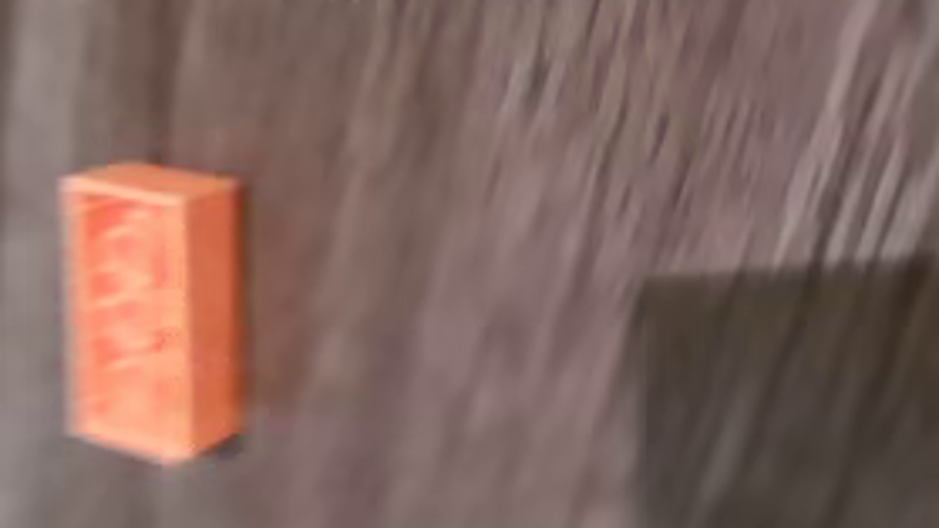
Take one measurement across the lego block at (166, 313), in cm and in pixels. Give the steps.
True span ≈ 2.1 cm
Edge pixels: (64, 315), (242, 312)
Span in pixels = sqrt((242 - 64)^2 + (315 - 312)^2) = 178 px
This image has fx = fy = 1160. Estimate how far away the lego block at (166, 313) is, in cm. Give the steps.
Distance = focal length * true span / span in pixels = 1160 * 2.1 / 178 = 13.7 cm
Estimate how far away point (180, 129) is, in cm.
14.1
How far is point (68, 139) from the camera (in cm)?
14.8
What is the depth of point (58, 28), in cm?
14.4
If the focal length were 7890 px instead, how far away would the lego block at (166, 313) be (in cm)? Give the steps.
Distance = focal length * true span / span in pixels = 7890 * 2.1 / 178 = 93.1 cm
